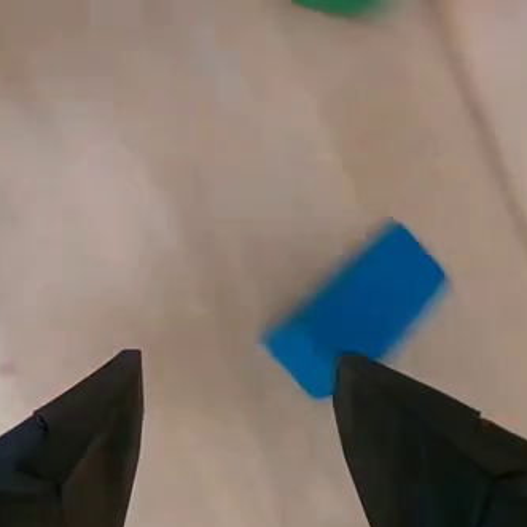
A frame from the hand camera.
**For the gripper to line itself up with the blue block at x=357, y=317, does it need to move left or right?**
right

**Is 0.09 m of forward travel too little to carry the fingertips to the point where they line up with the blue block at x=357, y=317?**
No.

